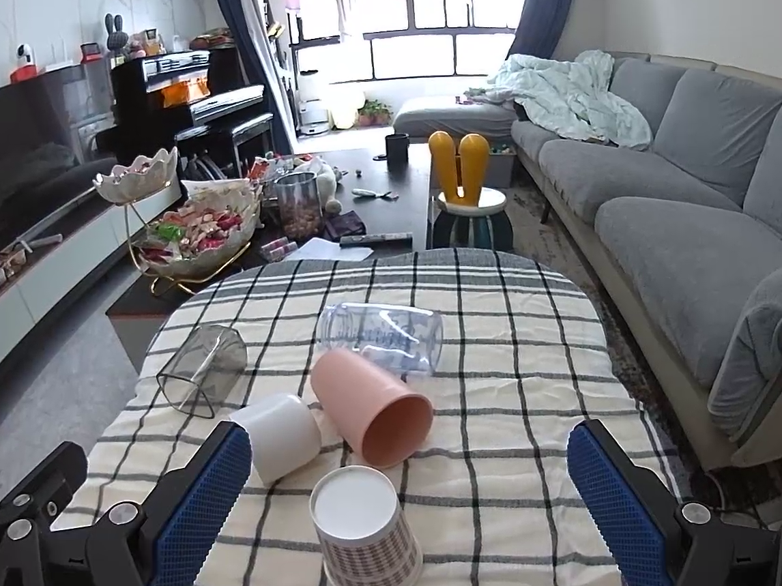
[request] Suppose a person claims the patterned paper cup at 366,540 is closer to the lens than the pink cup at 385,438. Is that person right or wrong?
[reply] right
[request] If a point cloud filter discards everything nearer than a cutoff distance, which of the pink cup at 385,438 or the patterned paper cup at 366,540 could survive while the other is cut?
[reply] the pink cup
